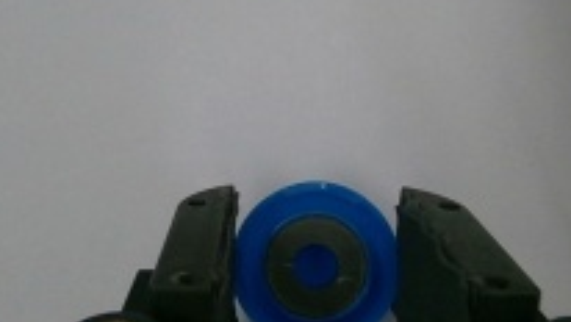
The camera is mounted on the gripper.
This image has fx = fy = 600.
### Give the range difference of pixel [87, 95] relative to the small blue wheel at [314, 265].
4.8 cm.

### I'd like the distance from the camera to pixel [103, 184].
13.0 cm.

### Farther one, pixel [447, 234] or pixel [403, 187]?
Pixel [403, 187].

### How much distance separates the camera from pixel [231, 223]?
9.5 cm.

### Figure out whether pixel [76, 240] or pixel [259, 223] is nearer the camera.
Pixel [259, 223].

